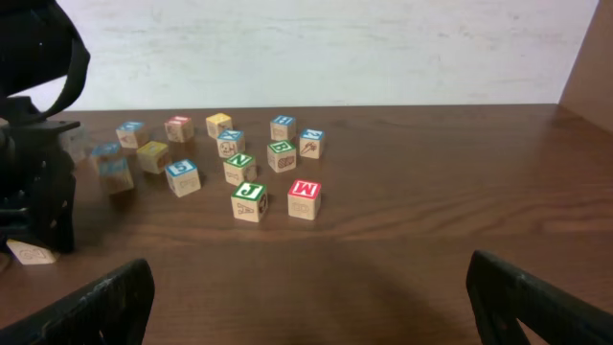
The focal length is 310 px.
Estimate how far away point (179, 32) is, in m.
0.53
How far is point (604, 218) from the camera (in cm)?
34.6
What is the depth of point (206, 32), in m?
0.53
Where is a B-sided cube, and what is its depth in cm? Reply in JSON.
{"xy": [250, 196], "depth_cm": 32.7}
